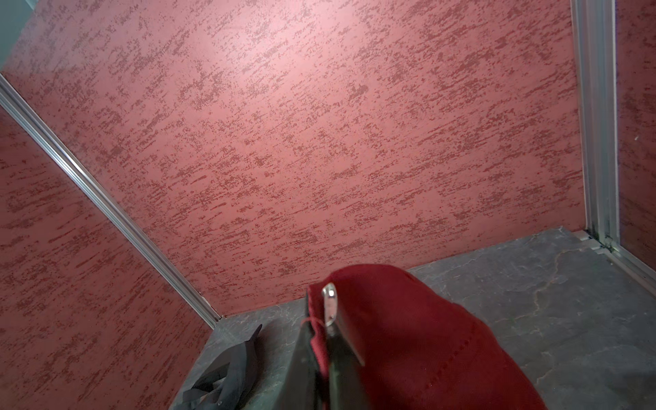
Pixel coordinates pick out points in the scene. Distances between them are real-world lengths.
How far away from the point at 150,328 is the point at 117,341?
0.292ft

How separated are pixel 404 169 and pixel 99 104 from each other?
77.9 centimetres

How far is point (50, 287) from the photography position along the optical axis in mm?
591

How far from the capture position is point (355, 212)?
599 mm

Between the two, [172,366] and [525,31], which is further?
[172,366]

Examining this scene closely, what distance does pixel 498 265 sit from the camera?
0.531m

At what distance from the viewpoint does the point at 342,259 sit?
2.242 ft

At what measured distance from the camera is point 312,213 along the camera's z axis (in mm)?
626

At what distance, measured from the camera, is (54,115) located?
2.076 feet

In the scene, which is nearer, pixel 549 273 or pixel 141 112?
pixel 549 273

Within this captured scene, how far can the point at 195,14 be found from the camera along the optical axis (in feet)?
1.488

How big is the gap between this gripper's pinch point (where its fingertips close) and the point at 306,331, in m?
0.019

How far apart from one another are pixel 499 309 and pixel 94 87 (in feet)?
3.405

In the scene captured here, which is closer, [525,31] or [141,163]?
[525,31]

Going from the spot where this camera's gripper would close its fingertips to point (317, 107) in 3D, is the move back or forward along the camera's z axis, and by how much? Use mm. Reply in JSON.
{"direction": "forward", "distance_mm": 400}

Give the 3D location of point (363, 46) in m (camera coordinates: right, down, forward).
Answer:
(0.073, -0.270, 0.432)

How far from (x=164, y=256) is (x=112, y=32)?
0.635 meters

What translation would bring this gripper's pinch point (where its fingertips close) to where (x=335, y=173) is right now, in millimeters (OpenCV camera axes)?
(28, -113, 463)

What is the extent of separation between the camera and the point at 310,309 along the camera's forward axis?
85mm

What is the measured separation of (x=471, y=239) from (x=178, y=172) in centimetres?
79.8

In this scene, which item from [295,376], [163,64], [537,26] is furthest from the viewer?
[163,64]

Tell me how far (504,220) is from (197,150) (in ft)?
2.539

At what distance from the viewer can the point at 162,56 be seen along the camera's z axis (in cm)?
50.2

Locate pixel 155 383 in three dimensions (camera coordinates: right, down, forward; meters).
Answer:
(-0.528, 0.536, 0.722)

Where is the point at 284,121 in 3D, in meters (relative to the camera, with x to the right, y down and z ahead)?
(-0.089, -0.166, 0.521)

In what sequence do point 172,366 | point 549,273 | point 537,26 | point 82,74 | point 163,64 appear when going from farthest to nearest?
1. point 172,366
2. point 82,74
3. point 163,64
4. point 549,273
5. point 537,26

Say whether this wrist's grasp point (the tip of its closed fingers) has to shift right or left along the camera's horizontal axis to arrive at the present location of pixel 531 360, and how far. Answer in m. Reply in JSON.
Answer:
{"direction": "right", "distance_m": 0.340}
